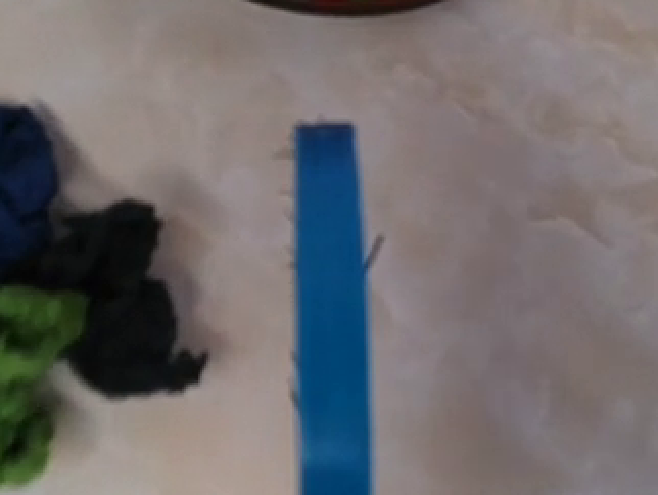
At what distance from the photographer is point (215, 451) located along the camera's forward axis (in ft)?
0.782

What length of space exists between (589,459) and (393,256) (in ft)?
0.255

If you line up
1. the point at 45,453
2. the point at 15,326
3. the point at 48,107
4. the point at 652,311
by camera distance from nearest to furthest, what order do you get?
the point at 15,326 → the point at 45,453 → the point at 48,107 → the point at 652,311

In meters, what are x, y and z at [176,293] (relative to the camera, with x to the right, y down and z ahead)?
(-0.035, 0.011, 0.239)

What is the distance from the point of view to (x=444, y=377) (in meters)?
0.261

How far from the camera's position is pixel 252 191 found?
248mm

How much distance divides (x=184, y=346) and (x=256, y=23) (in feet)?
0.265

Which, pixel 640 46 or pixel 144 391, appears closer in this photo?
pixel 144 391

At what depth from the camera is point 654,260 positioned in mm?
287

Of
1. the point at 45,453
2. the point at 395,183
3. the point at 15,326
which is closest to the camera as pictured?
the point at 15,326

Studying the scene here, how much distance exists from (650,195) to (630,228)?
0.012 m

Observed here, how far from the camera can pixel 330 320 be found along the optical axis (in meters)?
0.143

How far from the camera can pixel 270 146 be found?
25.1cm

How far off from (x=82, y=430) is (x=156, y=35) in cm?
9.4

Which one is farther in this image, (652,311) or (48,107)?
(652,311)

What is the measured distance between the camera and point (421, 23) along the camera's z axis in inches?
10.59

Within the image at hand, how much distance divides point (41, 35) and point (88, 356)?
76mm

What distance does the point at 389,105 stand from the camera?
10.35 inches

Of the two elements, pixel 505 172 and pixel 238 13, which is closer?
pixel 238 13

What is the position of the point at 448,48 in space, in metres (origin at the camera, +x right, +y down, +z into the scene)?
(0.032, -0.052, 0.271)

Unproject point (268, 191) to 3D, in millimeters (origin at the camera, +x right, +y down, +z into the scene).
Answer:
(-14, -13, 250)

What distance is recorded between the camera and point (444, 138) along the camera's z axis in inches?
10.55

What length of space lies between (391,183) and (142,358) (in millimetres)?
79
